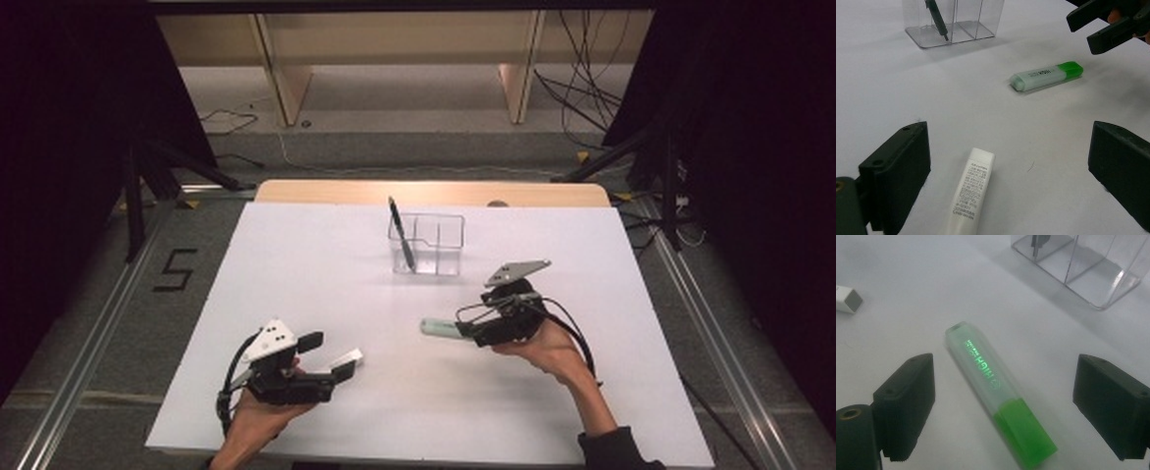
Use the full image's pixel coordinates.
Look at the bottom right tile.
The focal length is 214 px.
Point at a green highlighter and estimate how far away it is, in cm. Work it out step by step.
Location: (998, 397)
Opposite edges: (982, 404), (1013, 384)
Size in the image = √((1013 − 982)² + (404 − 384)²) = 37 px
Real size ≈ 2.6 cm
Depth = focal length × real size / size in the image = 214 × 2.6 / 37 = 15.0 cm
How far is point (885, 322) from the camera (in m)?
0.208
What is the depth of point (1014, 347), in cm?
17.9
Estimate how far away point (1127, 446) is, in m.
0.069
